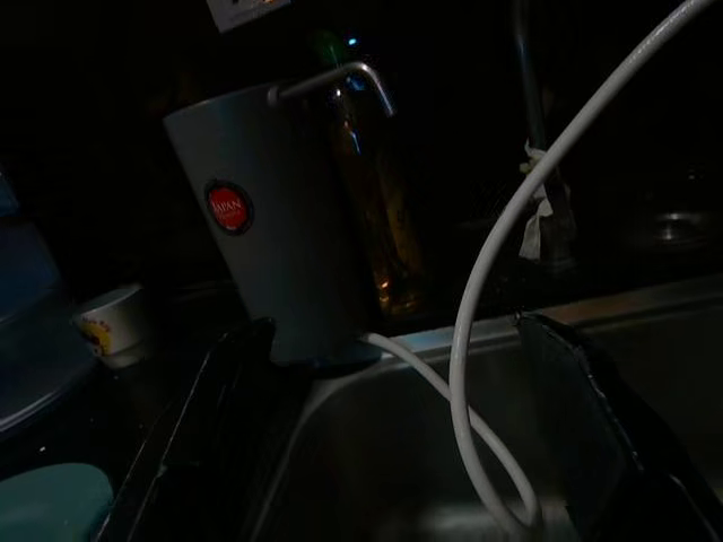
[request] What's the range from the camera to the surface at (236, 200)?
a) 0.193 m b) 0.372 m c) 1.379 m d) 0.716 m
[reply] b)
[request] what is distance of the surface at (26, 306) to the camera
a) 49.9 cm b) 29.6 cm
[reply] a)
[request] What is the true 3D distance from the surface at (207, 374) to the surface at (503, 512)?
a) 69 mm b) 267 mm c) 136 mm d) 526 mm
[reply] b)
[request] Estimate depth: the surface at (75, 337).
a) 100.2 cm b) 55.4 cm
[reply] b)
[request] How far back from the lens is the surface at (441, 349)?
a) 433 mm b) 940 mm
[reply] a)
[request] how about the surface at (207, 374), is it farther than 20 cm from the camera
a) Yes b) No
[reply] b)
